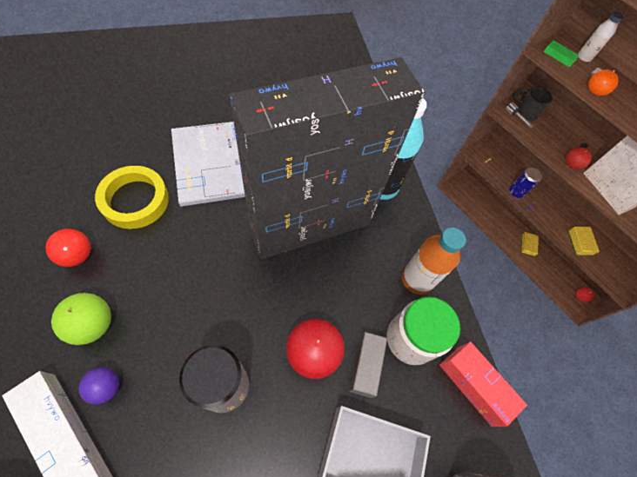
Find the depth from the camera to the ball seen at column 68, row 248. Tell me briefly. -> It's roughly 0.550 m from the lens.
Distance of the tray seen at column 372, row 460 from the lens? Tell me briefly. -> About 0.506 m.
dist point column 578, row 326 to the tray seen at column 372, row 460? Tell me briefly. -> 1.488 m
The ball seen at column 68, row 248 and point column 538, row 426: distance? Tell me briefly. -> Straight line: 1.593 m.
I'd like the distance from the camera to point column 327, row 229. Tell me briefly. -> 0.615 m from the camera.
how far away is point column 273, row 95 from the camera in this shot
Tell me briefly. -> It's about 0.384 m away.
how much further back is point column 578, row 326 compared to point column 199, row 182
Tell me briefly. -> Just about 0.949 m.
